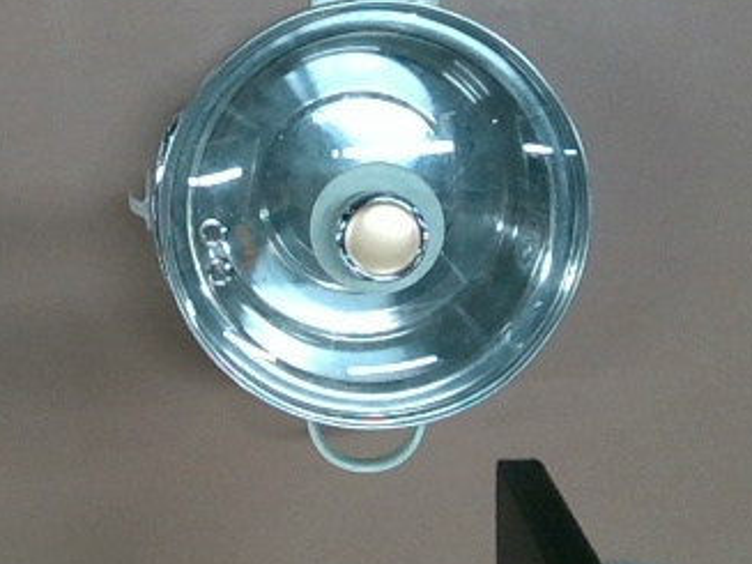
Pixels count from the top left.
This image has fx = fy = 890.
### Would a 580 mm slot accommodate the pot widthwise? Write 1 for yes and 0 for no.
1

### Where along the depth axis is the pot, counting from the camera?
443 mm.

